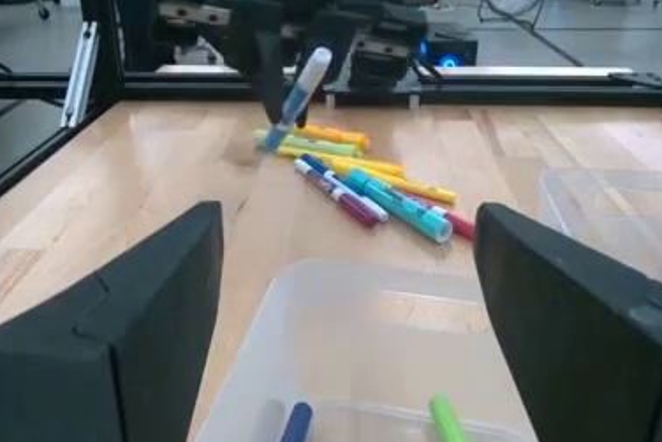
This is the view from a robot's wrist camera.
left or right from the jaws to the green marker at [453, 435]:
right
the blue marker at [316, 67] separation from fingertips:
23.6 centimeters
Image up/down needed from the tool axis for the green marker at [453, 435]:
down
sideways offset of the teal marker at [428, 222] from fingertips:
9.8 centimeters right
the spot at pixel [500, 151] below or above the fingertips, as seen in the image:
above
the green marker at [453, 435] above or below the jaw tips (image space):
below
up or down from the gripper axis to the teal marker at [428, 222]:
down
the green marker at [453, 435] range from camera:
27.8 centimeters
